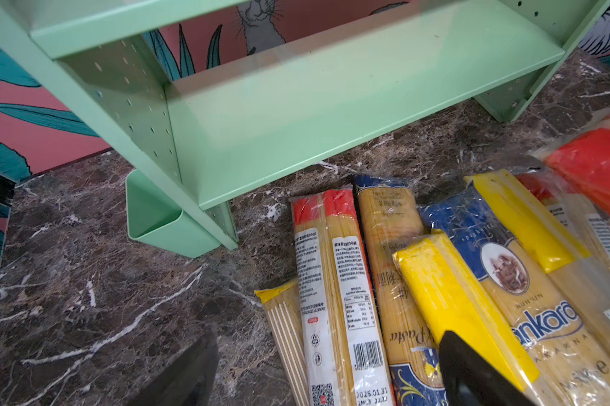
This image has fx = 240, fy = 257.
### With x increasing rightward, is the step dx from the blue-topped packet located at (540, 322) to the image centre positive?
no

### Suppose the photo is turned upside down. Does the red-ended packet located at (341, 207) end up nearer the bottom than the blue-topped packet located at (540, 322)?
yes

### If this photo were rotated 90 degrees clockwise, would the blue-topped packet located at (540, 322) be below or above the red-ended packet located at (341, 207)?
below

